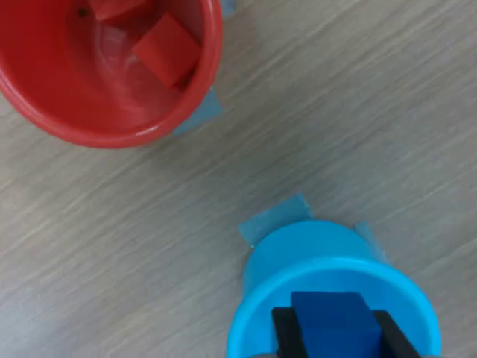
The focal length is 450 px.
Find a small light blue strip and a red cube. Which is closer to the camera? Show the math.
Small light blue strip: pixel (294, 210), depth: about 27.3 cm
Red cube: pixel (168, 50), depth: about 21.9 cm
Comparison: 21.9 < 27.3
Closer: red cube
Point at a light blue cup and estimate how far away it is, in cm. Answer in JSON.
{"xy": [314, 255], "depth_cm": 20.5}
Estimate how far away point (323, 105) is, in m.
0.257
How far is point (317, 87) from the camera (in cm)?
25.4
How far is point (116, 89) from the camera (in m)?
0.248
